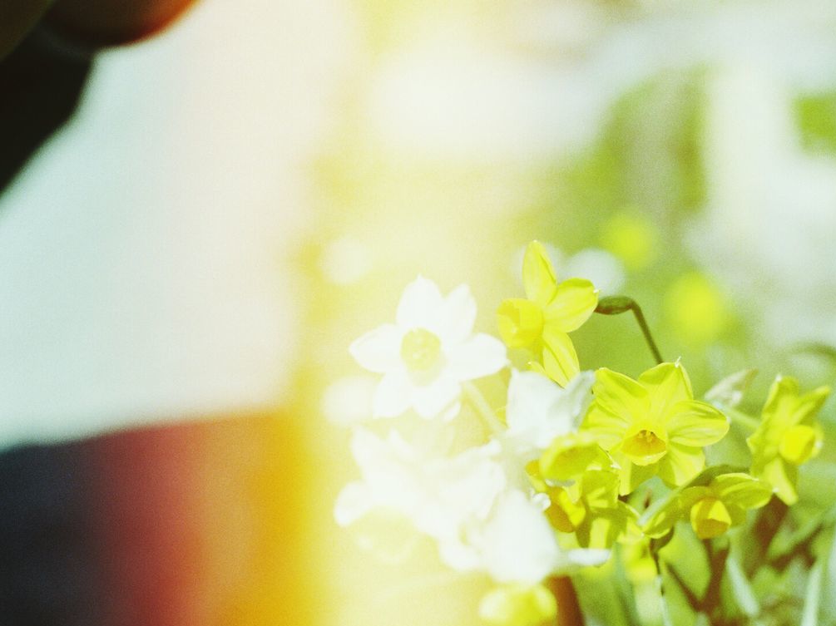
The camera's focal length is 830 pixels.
How far away from the viewer does the green stem at (755, 624) sit?
11.7 inches.
What is the distance between the camera and the white flower cluster at (472, 475)?
8.9 inches.
How much greater is the camera distance to the spot at pixel (157, 362) than to the yellow flower at (653, 425)?
8.1 inches.
Along the viewing direction, how far away is the flower cluster at (545, 442)?
8.8 inches.
